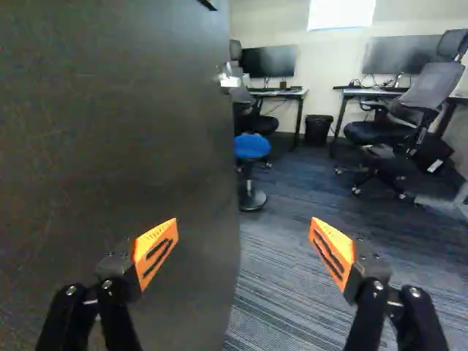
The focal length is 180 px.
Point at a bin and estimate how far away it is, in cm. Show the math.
Pixel: (318, 129)
Edges: (305, 130), (328, 131)
Span in the image = sqrt((328 - 305)^2 + (131 - 130)^2) = 23 px
Physical span: about 32.9 cm
Depth = focal length * physical span / span in the image = 180 * 32.9 / 23 = 257.5 cm
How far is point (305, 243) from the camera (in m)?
1.178
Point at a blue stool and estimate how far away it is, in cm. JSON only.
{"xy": [251, 147], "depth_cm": 121.1}
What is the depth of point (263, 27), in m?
2.344
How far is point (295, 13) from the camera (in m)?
2.148
